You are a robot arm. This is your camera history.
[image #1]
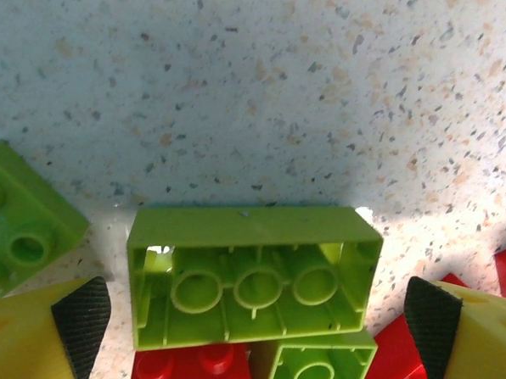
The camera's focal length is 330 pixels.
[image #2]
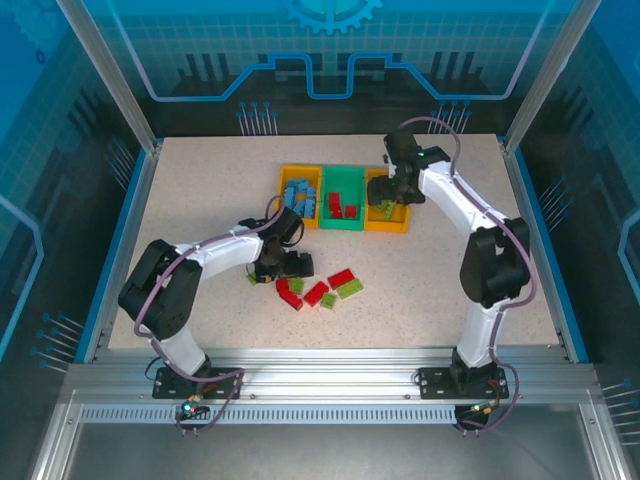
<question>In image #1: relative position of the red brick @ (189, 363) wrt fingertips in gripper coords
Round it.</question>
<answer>2 cm left, 1 cm down, 1 cm back</answer>
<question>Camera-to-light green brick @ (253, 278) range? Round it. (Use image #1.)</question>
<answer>9 cm</answer>
